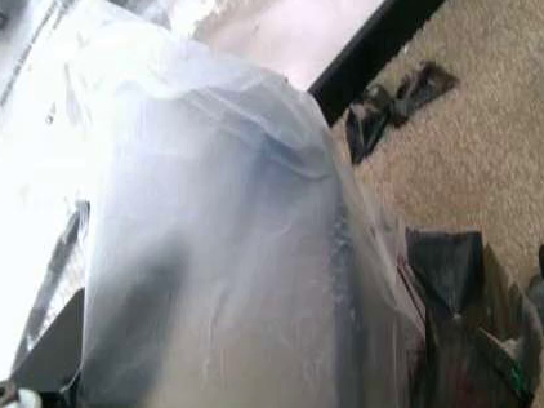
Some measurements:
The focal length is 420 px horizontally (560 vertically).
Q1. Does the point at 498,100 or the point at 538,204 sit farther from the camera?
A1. The point at 498,100 is more distant.

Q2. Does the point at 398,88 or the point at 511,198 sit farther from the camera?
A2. The point at 398,88 is more distant.

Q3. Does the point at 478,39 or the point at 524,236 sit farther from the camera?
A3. The point at 478,39 is more distant.

